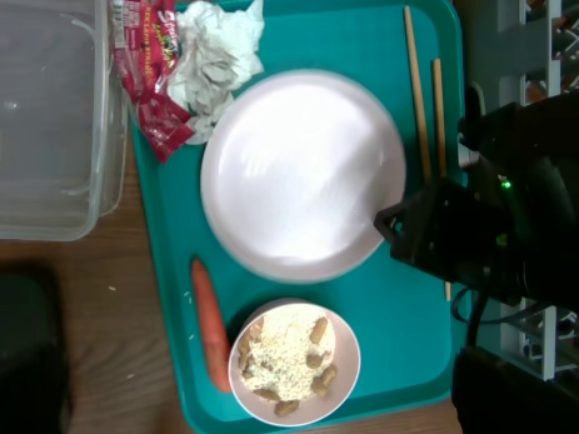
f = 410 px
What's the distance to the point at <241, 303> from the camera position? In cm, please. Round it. 39
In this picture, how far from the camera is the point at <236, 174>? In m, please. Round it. 0.36
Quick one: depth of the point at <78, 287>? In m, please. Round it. 0.36
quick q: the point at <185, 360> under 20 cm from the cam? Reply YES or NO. NO
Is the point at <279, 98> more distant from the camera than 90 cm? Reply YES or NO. NO
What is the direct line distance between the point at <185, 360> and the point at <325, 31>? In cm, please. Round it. 33
